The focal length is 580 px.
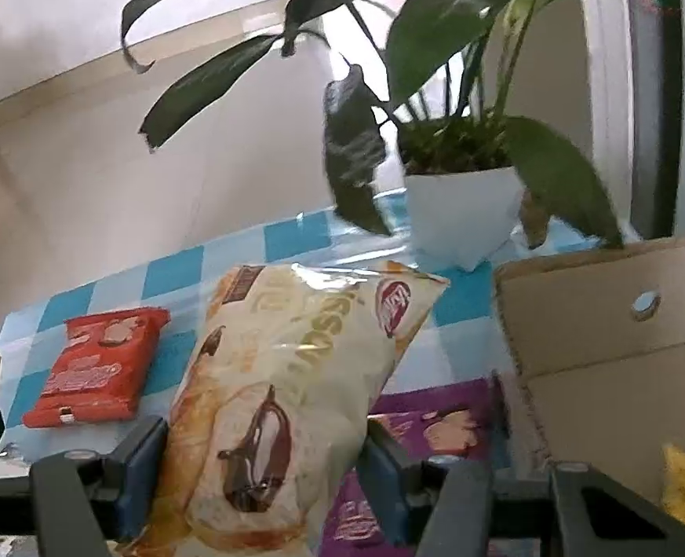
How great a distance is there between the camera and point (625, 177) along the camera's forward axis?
1.719 feet

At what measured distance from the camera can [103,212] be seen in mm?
1335

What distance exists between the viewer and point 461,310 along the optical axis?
385 millimetres

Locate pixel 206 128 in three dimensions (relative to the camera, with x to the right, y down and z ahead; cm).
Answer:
(-37.6, -42.6, 158.0)

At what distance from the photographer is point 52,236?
4.272 ft

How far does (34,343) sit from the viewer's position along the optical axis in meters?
0.466

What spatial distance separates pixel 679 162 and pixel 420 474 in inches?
18.98

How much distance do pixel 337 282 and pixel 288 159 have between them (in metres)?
1.193

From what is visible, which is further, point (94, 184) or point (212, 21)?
point (212, 21)

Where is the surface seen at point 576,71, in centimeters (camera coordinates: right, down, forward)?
(21.0, -18.1, 46.5)

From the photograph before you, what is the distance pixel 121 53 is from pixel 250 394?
2651mm

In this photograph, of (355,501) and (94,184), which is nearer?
(355,501)

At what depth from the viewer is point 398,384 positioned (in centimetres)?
34.4

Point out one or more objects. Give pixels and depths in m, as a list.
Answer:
- open cardboard box [628, 338]: 0.309 m
- purple packet [440, 433]: 0.281 m
- cream croissant bag [283, 393]: 0.122 m

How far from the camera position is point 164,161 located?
4.817 ft

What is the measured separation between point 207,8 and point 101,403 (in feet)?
7.815

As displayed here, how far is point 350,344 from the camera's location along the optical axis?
0.134m
